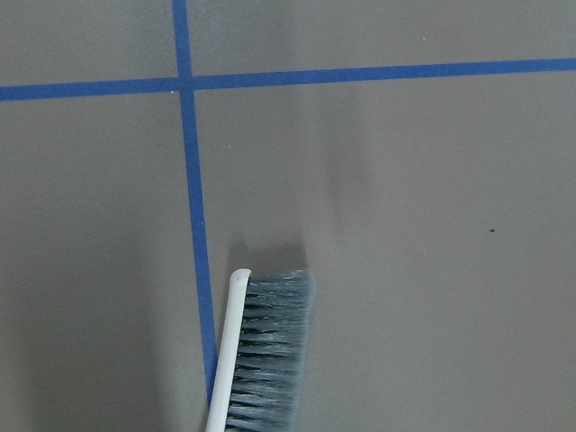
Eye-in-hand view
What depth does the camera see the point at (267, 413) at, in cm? 29.4 centimeters
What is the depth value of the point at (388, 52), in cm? 32.4 centimeters
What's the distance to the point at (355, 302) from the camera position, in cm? 31.9 centimeters
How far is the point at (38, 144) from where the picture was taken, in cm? 29.1 centimeters
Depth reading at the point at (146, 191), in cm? 30.0 centimeters
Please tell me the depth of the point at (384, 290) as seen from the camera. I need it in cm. 32.2 centimeters
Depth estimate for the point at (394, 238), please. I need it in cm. 32.3 centimeters
